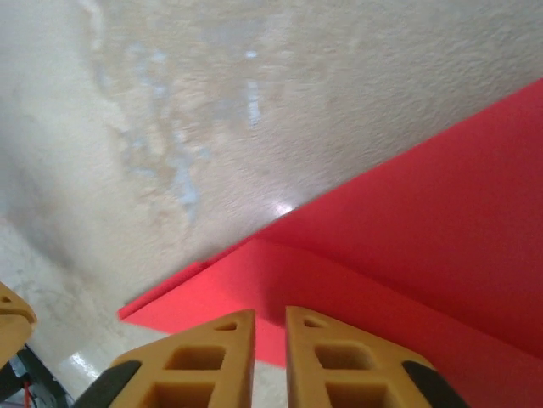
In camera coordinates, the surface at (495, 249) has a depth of six centimetres.
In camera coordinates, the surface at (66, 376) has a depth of thirty-three centimetres.
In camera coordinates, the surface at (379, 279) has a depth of eight centimetres.
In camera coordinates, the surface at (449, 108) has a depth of six centimetres.
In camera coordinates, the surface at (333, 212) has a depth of eight centimetres.
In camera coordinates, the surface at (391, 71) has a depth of seven centimetres.
